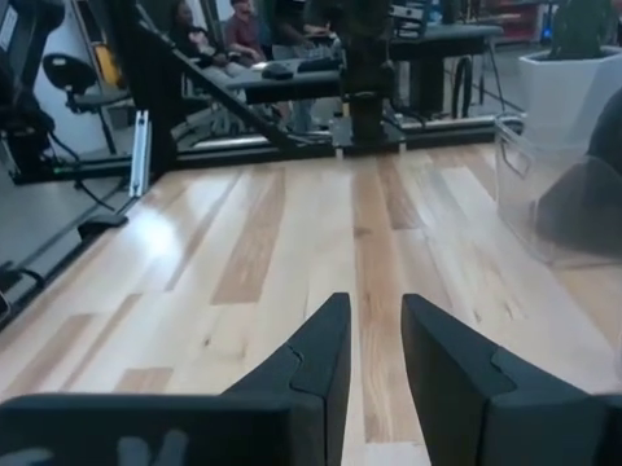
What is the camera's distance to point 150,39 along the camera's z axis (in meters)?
0.68

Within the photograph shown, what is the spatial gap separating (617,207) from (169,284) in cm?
41.3

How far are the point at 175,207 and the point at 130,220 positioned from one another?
6.2 cm

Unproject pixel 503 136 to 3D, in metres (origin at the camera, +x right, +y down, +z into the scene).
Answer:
(0.197, -0.099, 0.417)

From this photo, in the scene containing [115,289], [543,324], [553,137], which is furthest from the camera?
[553,137]

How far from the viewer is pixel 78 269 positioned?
1.575 feet

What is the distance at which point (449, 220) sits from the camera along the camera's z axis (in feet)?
1.56

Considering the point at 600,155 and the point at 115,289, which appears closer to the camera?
the point at 600,155

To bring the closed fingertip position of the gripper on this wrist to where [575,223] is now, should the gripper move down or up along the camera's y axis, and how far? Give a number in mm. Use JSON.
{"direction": "up", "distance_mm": 28}

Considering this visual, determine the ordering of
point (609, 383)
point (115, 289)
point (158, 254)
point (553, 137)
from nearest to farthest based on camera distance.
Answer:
point (609, 383)
point (115, 289)
point (158, 254)
point (553, 137)

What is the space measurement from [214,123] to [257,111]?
12.1 cm

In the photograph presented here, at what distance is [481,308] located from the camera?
0.34 metres

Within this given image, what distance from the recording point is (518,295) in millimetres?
345

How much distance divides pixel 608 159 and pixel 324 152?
0.48 metres

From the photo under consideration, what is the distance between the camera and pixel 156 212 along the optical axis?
59.8 cm

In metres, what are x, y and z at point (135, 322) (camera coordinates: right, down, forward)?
(-0.154, 0.080, 0.380)

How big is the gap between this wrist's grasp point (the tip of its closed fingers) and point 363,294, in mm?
271

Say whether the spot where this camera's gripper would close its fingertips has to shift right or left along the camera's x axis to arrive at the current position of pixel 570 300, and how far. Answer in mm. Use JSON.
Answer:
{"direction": "right", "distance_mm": 195}

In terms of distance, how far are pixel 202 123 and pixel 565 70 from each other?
1.954 feet

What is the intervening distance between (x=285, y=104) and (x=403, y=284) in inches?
40.98

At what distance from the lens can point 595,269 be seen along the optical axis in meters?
0.36

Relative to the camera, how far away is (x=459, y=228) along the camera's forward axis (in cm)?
45.8

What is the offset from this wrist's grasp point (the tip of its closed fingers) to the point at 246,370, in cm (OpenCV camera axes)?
(-6.4, 8.2, 20.2)

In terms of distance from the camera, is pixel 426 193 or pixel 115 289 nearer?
pixel 115 289

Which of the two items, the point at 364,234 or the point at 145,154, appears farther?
the point at 145,154

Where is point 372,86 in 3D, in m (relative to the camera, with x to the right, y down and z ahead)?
(0.100, -0.237, 0.674)

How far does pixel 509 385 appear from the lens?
0.06 m
